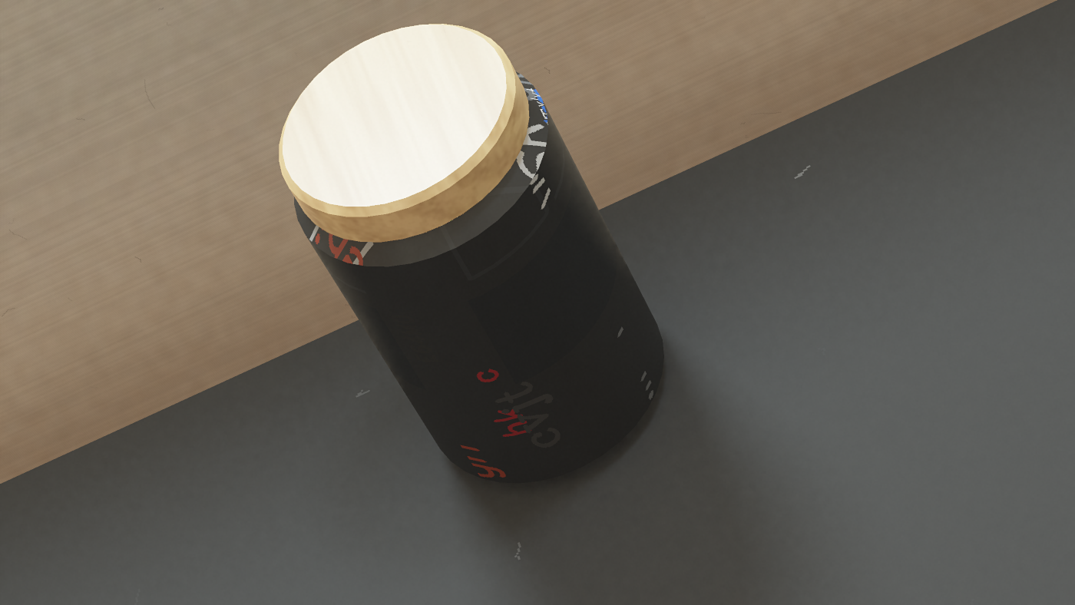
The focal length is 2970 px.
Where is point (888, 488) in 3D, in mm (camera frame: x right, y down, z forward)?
(101, 54, 855)

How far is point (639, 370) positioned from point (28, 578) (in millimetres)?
214

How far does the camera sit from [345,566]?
908 millimetres

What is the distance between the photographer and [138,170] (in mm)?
1031

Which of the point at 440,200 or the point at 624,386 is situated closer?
the point at 440,200

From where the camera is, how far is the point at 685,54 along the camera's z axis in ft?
3.47

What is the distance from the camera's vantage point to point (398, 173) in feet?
2.67

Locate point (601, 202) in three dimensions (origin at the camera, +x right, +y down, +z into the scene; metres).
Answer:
(0.024, -0.037, 1.098)

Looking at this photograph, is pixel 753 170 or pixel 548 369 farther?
pixel 753 170

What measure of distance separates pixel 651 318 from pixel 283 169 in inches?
5.33

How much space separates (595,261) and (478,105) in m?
0.07

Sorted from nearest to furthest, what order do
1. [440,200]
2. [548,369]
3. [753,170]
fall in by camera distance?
[440,200], [548,369], [753,170]

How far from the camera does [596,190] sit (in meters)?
1.09

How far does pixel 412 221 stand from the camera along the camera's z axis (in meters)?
0.81

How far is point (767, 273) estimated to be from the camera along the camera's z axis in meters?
0.92

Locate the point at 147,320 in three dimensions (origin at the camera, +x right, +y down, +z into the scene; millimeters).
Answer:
(-142, 7, 1081)

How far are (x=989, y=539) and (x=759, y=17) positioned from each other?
0.928 ft

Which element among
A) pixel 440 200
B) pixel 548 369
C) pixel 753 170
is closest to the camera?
pixel 440 200

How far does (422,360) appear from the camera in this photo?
2.808ft

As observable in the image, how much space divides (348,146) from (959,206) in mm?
202

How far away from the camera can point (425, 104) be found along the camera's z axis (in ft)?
2.71

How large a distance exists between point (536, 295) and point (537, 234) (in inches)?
0.79
